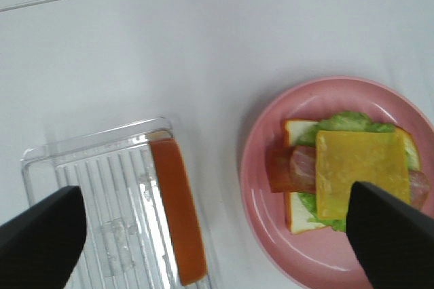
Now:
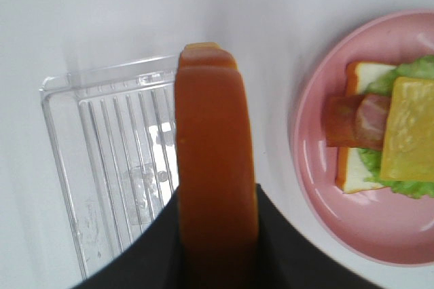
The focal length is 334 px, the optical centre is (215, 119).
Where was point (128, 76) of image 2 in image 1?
[98, 143]
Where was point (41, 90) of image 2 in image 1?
[22, 160]
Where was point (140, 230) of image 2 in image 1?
[113, 282]
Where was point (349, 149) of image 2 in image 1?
[290, 194]
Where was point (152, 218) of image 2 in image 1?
[123, 269]
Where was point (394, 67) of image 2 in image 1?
[316, 122]
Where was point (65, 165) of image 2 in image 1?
hidden
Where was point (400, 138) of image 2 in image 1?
[327, 181]
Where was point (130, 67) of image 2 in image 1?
[100, 135]
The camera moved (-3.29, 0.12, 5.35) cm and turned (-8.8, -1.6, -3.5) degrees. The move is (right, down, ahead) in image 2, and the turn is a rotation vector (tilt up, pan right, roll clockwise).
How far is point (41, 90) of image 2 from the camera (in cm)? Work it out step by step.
Same point in image 1: (22, 160)
Lens distortion: small
Without the rotation = (22, 160) rotated by (8.8, 1.6, 3.5) degrees = (34, 97)
Parallax in x = 34 - 41 = -7 px, too small to triangulate
Depth by eye ≈ 28.8 cm
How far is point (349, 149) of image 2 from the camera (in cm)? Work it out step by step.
Same point in image 1: (290, 194)
Lens distortion: small
Without the rotation = (290, 194) rotated by (8.8, 1.6, 3.5) degrees = (295, 146)
Parallax in x = 295 - 349 = -54 px
Pixels from centre = 295 - 215 = 80 px
Depth = (focal length × move right - pixels from centre × move ahead) / parallax = (334 × (-3.29) - 80 × 5.35) / (-54) = (-1098.86 - 428) / (-54) = -1526.86 / (-54) = 28.3 cm
